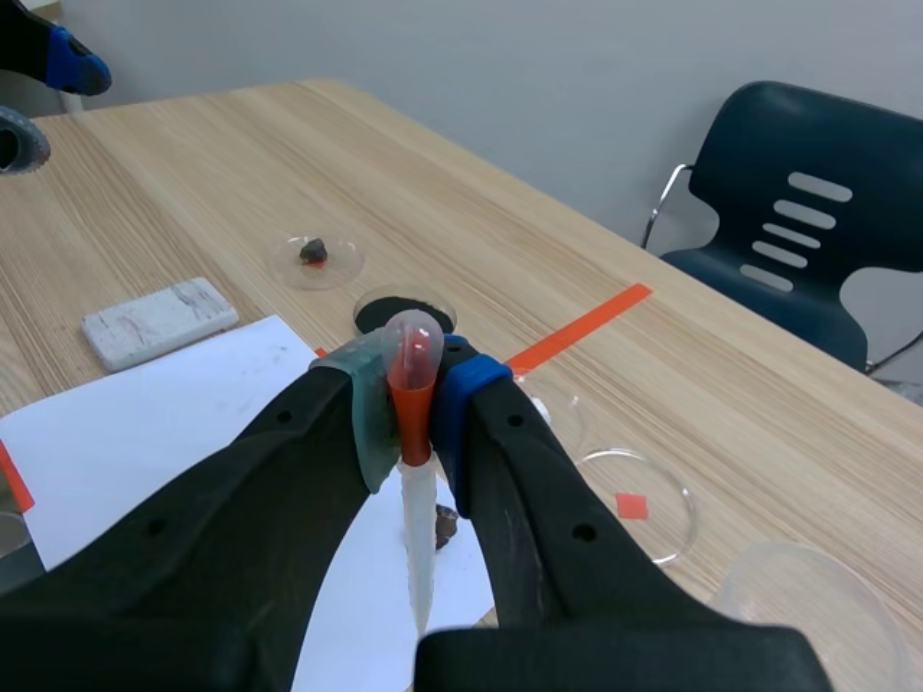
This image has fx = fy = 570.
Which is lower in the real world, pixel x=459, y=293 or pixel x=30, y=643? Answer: pixel x=459, y=293
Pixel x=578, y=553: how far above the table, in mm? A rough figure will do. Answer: 273
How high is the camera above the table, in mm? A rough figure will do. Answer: 330
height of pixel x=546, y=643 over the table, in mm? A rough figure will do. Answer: 285
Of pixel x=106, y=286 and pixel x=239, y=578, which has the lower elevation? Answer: pixel x=106, y=286
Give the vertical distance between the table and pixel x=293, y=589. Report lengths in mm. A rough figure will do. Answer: 244
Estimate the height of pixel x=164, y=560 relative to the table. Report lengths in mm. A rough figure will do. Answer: 271
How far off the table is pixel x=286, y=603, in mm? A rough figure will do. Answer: 245
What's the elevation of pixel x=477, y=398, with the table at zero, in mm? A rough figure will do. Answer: 260
